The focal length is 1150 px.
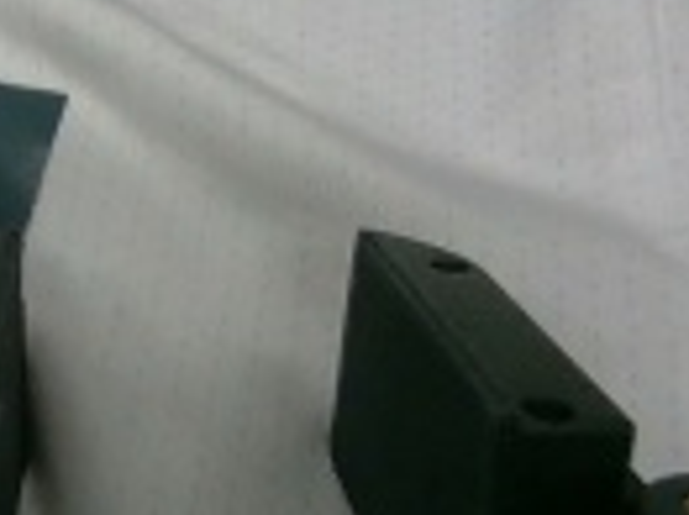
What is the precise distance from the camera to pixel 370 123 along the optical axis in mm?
135

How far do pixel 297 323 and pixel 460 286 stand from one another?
19 mm

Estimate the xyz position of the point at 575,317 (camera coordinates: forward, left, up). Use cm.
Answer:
(12.8, -2.3, -0.6)

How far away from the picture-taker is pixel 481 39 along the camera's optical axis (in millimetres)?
144

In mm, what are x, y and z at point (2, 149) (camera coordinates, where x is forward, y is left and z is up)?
(125, 38, 12)

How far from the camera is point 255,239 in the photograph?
4.97 inches

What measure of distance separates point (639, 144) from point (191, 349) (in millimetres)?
64

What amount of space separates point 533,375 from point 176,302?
3.8cm

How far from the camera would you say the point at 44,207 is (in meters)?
0.123

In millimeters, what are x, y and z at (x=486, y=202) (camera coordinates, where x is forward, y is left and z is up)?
(133, -15, 6)

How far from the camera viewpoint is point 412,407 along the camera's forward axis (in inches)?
3.40

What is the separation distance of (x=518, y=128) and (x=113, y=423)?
6.5 cm

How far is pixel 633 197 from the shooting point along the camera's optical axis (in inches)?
5.38

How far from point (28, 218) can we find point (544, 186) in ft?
0.188

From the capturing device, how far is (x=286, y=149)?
132mm

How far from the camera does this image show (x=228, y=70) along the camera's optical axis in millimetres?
135

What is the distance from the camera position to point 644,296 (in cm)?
13.1
